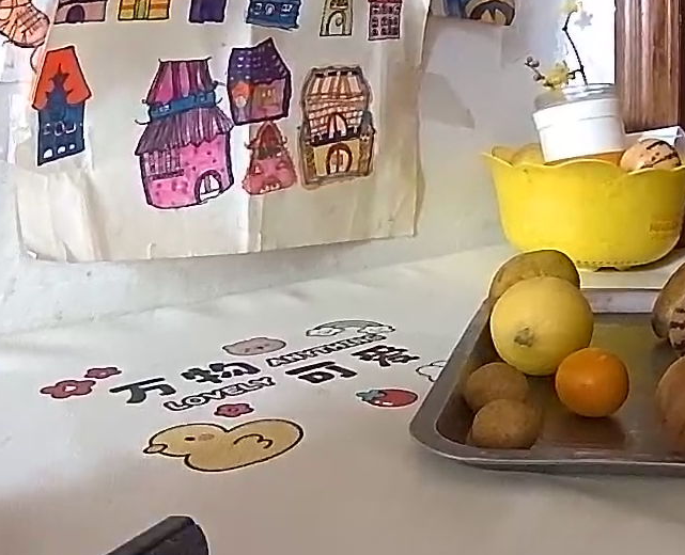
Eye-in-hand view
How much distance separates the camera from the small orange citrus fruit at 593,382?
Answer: 14.1 inches.
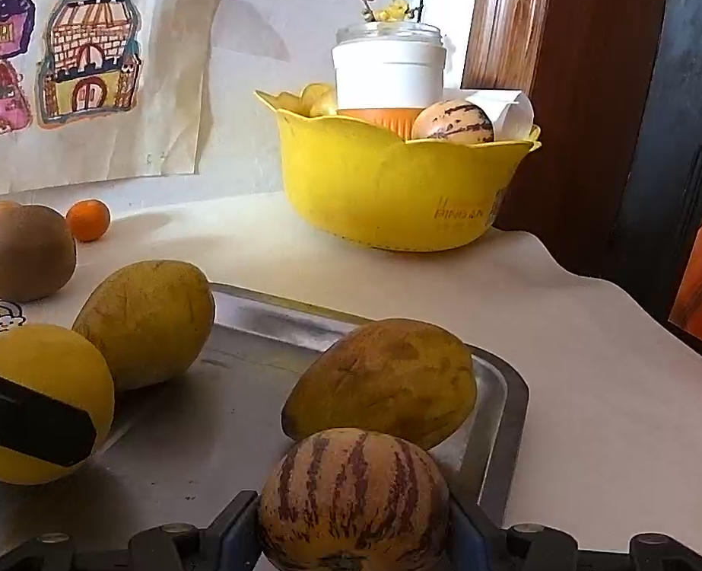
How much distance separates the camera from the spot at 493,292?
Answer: 15.0 inches.
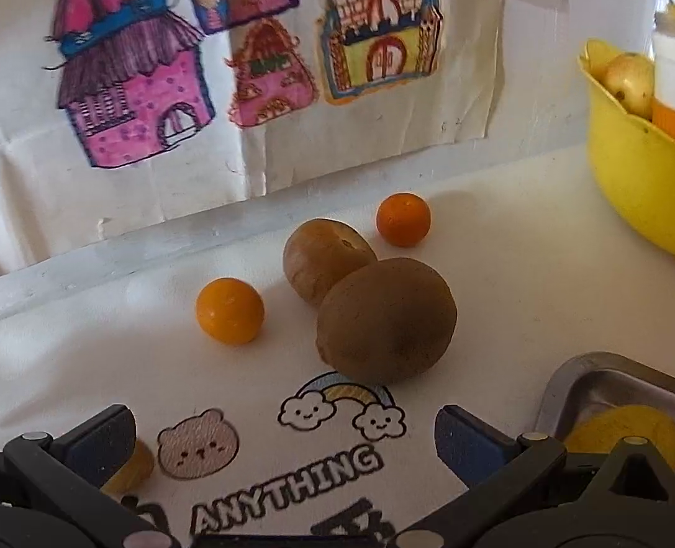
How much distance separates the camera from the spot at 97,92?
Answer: 7.8 inches.
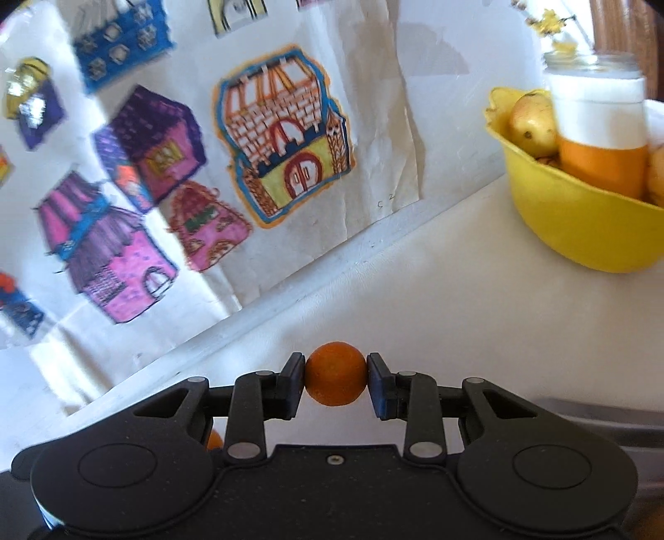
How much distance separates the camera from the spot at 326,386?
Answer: 4.8 inches.
